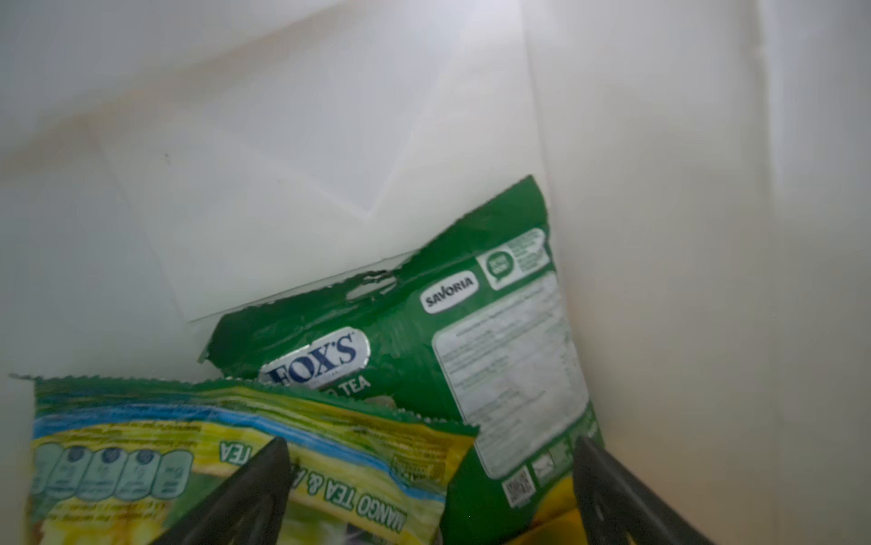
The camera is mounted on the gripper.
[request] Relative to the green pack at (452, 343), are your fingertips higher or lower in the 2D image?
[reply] lower
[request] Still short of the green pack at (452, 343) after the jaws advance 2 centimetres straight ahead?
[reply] yep
